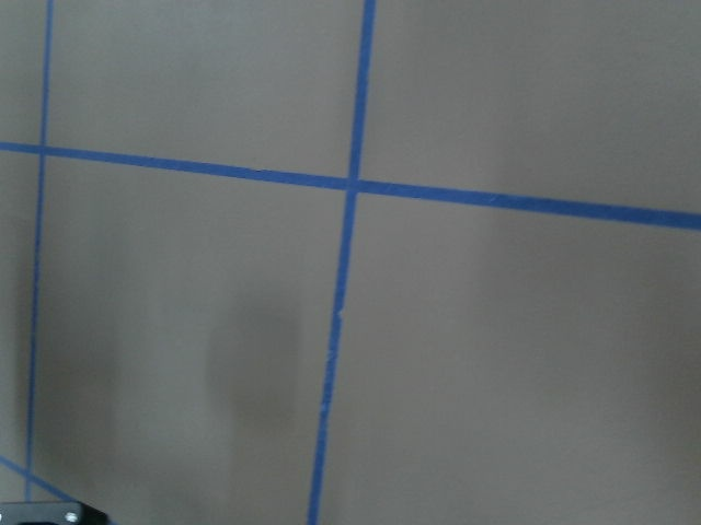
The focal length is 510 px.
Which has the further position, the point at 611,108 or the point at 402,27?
the point at 402,27

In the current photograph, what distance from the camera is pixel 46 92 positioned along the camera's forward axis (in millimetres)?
555

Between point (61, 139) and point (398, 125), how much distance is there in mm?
387

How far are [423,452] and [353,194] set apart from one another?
0.667 ft

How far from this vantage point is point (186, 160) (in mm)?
470

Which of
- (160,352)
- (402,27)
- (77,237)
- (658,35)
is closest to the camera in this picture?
(658,35)

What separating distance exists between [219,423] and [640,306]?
0.36 m

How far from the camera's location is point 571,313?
1.086ft

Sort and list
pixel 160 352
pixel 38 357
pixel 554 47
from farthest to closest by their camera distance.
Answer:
pixel 38 357 → pixel 160 352 → pixel 554 47

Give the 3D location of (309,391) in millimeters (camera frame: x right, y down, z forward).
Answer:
(-33, 108, 421)

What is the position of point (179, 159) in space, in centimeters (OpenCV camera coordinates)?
(-15.9, -9.6, 47.4)

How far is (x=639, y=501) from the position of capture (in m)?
0.32

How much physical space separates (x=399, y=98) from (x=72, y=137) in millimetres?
369

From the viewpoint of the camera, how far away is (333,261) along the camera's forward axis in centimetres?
40.7

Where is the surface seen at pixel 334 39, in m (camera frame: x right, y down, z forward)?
(-0.011, -0.174, 0.398)

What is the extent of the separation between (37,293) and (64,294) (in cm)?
4.6

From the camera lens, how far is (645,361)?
1.027 feet

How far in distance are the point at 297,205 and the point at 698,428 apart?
0.31 m

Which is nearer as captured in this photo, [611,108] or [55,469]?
[611,108]

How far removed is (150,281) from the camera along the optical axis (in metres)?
0.50

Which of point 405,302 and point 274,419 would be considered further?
point 274,419

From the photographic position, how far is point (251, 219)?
1.446ft

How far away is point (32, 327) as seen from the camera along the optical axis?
0.58 m
